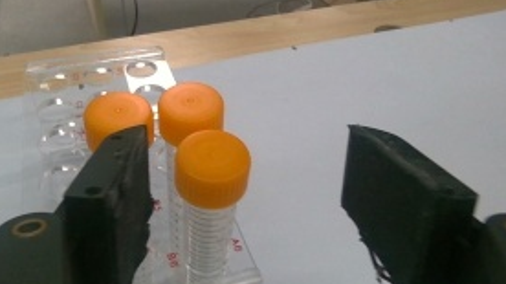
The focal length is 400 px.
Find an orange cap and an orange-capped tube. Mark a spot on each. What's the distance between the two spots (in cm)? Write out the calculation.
Orange cap: pixel (213, 154), depth ≈ 10.7 cm
Orange-capped tube: pixel (120, 110), depth ≈ 11.8 cm
Offset in the image plane ≈ 3.0 cm
Depth offset = 11.8 − 10.7 = 1.1 cm
Straight-line distance = √(offset in the image plane² + depth offset²) = √(3.0² + 1.1²) = 3.2 cm
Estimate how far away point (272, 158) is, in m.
0.276
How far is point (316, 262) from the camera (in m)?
0.220
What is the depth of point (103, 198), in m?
0.069
